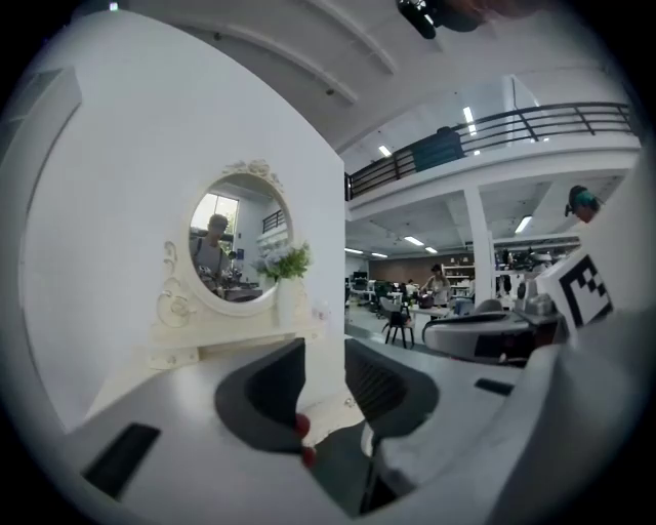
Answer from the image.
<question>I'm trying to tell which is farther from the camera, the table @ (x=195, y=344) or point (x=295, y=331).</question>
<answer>Point (x=295, y=331), by depth.</answer>
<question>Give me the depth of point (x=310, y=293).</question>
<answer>Roughly 0.842 meters.</answer>
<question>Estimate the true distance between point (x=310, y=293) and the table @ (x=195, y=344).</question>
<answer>0.578 meters</answer>
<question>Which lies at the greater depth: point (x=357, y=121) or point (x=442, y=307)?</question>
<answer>Point (x=357, y=121), it's more distant.</answer>
